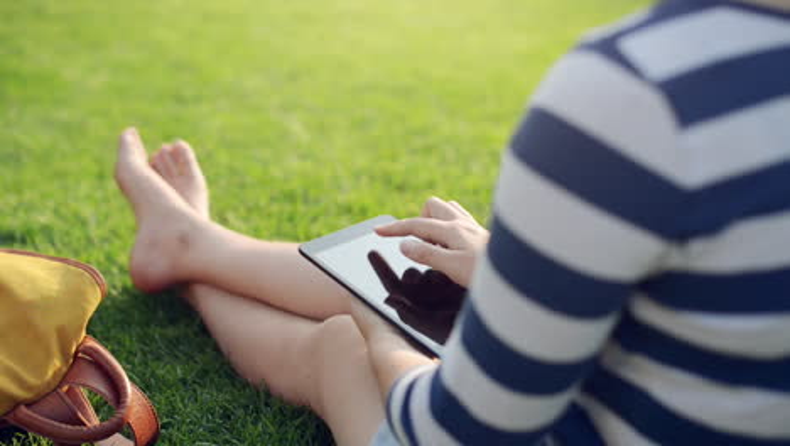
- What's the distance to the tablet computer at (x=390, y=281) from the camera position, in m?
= 1.23
